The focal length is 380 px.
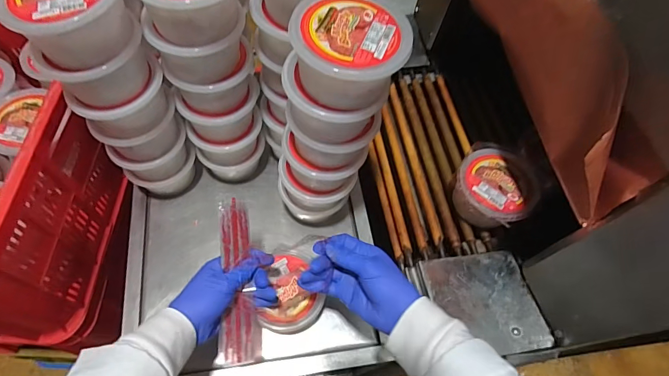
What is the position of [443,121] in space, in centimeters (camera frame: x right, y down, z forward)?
(20.3, -12.4, 73.1)

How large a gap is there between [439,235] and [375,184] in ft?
0.480

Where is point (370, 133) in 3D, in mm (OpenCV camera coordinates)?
(44, -68, 482)

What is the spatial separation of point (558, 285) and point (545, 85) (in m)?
0.274

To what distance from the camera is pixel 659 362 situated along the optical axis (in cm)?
143.7

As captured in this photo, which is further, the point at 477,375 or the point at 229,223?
the point at 229,223

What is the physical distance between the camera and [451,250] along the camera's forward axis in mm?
602

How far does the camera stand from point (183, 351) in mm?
402

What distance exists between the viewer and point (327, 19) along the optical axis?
378mm

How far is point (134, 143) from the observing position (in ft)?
1.716

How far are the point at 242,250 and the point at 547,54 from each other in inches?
17.04

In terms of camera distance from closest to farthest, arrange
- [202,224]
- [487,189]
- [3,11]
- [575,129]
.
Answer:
[3,11], [575,129], [487,189], [202,224]

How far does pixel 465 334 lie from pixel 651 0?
1.148 feet

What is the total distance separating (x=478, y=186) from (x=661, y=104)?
9.78 inches

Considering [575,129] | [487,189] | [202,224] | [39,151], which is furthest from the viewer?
[202,224]

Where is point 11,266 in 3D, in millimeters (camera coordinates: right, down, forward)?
(-421, 103, 479)

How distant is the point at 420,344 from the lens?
0.404 m

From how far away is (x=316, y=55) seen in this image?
0.355 meters

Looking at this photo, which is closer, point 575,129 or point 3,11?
point 3,11

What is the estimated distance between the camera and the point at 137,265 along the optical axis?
613mm

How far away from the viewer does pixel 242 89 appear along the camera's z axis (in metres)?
0.555

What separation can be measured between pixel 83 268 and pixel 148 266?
124mm
